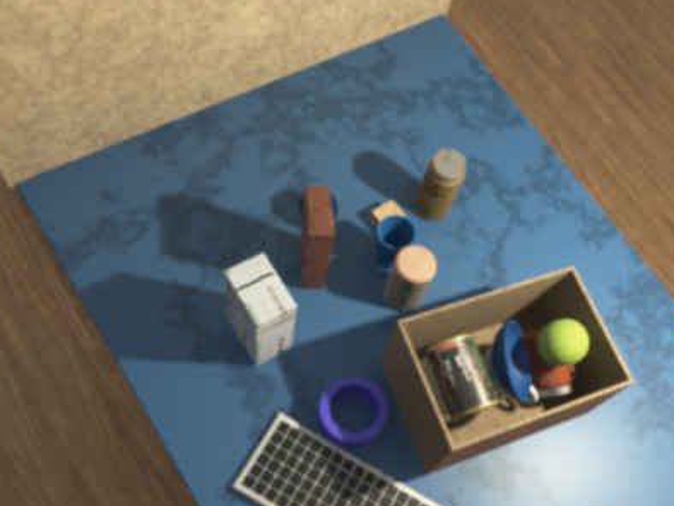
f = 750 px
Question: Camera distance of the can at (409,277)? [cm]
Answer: I'd say 115.2 cm.

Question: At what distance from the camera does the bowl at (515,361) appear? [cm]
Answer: Around 113.7 cm.

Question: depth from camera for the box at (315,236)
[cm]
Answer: About 109.8 cm.

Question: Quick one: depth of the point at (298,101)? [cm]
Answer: That's 143.7 cm.

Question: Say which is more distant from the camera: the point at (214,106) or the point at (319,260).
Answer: It would be the point at (214,106).

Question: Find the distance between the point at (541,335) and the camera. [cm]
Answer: Somewhere near 109.9 cm.

